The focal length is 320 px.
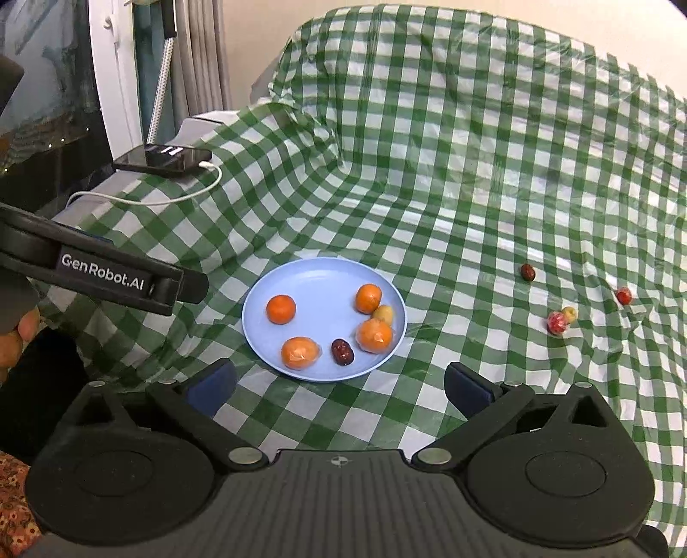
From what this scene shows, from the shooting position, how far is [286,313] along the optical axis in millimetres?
391

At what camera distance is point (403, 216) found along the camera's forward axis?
59.3 cm

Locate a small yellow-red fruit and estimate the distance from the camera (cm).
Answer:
(570, 313), 39.5 cm

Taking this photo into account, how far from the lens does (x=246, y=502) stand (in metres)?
0.043

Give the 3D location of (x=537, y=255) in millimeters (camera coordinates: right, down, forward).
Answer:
(367, -59, 515)

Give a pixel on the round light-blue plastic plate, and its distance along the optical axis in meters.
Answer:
(309, 279), 0.453 meters

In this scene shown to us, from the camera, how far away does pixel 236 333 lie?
14.57 inches

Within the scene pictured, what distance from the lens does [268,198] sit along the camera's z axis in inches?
20.98

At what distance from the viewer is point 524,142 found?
1.767 ft

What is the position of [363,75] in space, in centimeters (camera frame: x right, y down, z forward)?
(5.1, -46.0, 58.6)

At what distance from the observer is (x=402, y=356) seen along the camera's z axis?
0.371 metres

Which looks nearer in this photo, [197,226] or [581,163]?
[197,226]

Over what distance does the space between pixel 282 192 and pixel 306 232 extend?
3.66 inches

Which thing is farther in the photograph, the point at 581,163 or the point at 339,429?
the point at 581,163

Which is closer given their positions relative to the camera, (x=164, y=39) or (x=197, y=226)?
(x=197, y=226)

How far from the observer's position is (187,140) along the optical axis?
47.3 cm

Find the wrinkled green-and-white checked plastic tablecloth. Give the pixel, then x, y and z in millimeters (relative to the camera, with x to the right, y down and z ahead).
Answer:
(451, 172), at (230, -238, 608)

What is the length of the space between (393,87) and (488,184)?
288 mm

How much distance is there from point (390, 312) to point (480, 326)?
0.130m

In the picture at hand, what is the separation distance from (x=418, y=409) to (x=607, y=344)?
0.334 meters
